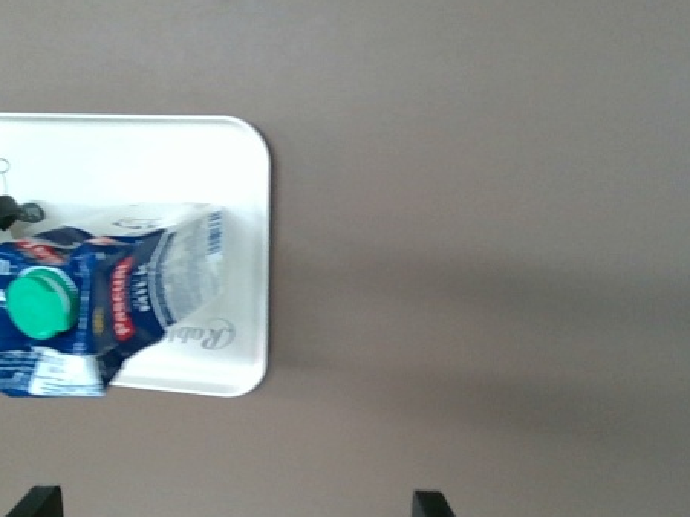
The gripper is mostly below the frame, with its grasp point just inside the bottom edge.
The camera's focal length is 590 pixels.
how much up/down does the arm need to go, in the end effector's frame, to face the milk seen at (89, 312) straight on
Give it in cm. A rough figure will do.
up 4 centimetres

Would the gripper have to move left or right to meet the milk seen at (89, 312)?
left

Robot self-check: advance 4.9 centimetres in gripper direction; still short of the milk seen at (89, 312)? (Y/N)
Y

